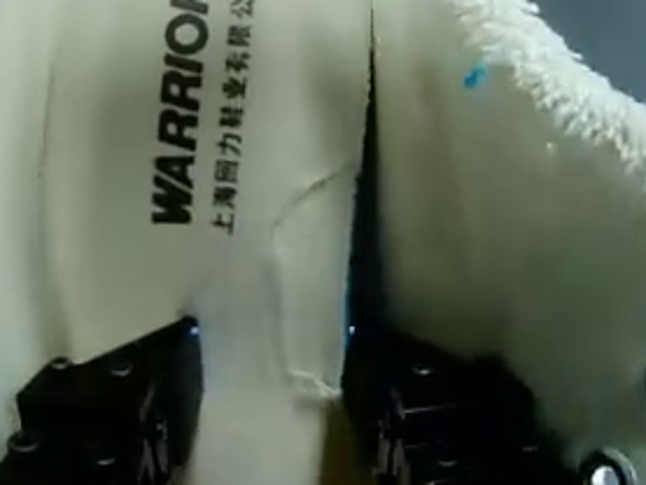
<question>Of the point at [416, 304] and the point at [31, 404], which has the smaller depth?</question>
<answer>point at [31, 404]</answer>
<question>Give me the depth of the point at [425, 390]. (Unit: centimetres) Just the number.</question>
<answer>8.3</answer>
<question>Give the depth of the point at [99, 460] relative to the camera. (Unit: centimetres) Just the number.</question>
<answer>6.5</answer>
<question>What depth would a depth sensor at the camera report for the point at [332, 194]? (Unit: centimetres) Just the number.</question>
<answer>10.4</answer>
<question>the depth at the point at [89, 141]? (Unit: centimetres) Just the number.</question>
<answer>9.4</answer>
